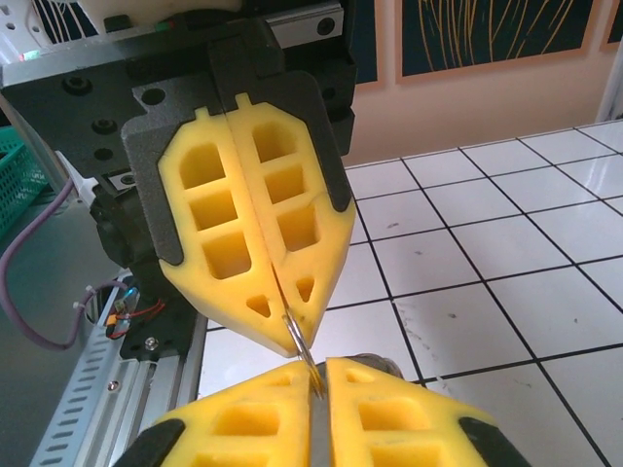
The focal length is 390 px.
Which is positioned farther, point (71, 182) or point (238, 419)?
point (71, 182)

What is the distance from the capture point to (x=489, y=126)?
706 millimetres

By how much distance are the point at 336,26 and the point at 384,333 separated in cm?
30.2

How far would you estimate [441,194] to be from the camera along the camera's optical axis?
0.547 m

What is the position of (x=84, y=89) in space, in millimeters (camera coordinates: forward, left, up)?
(102, 61, 40)

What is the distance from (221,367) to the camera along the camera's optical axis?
367 millimetres

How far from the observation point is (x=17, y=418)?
0.353 metres

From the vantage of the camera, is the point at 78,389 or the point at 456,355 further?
the point at 78,389

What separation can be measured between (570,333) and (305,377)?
35.7cm

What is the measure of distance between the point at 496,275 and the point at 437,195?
172mm

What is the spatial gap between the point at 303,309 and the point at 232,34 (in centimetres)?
7.6

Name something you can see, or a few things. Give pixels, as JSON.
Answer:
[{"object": "keyring", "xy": [300, 341]}]

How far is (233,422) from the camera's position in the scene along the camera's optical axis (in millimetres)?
71

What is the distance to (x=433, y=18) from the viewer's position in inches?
23.65

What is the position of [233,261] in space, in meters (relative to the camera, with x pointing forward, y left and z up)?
(0.101, 0.021, -0.006)

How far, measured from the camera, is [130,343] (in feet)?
1.293

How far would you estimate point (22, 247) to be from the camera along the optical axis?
58.6 cm

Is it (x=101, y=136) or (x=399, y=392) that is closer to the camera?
(x=399, y=392)
